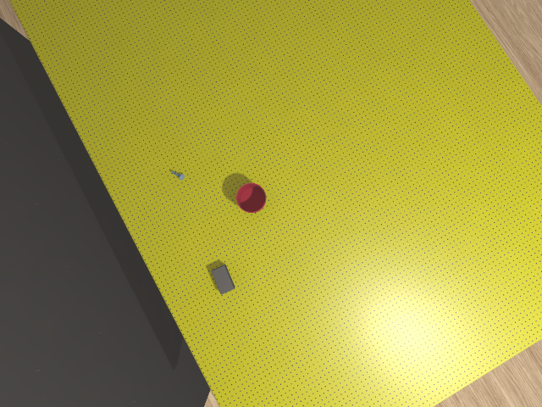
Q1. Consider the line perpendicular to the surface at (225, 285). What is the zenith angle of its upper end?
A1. 0 degrees

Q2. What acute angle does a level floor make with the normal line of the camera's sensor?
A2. 85 degrees

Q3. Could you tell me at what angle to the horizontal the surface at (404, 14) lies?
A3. 0 degrees

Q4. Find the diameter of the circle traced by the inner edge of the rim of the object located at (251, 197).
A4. 0.05 metres

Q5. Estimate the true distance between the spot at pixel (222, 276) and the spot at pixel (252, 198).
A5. 0.15 metres

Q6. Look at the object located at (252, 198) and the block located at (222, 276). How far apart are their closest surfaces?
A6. 0.10 metres

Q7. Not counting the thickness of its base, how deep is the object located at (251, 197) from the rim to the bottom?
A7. 0.03 metres

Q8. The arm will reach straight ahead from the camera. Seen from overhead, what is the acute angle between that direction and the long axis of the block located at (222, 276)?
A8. 25 degrees

